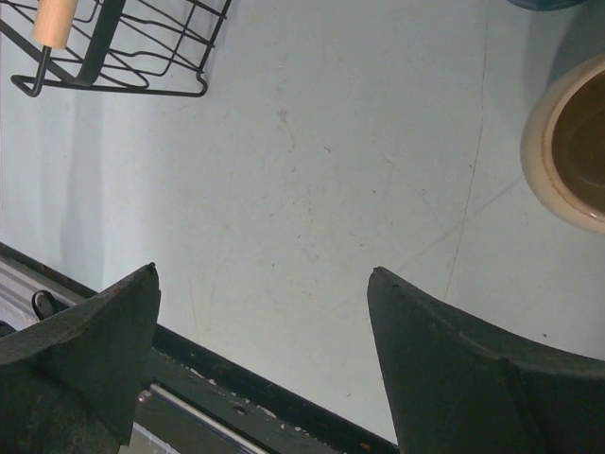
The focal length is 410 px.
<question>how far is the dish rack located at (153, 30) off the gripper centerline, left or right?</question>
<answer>Probably 123 millimeters left.</answer>
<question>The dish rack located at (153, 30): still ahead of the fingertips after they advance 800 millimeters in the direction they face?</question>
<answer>no</answer>
